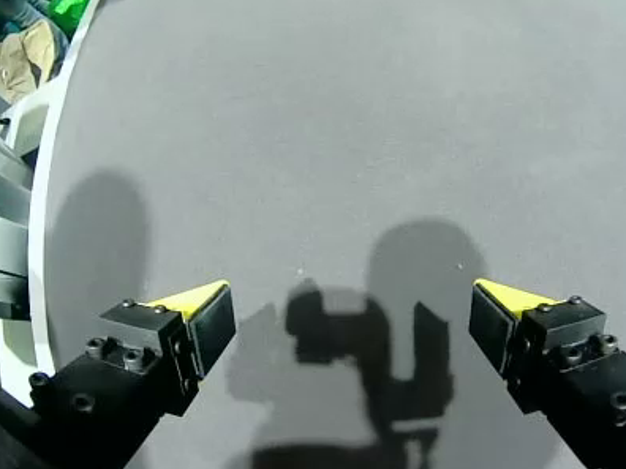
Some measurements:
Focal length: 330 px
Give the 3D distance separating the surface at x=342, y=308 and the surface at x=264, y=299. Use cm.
4.9
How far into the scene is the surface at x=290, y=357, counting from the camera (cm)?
20.2
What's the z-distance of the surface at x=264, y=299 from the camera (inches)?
8.3
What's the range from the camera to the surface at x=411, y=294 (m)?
0.197
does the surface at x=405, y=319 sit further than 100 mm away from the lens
Yes.
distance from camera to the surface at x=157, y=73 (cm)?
26.9
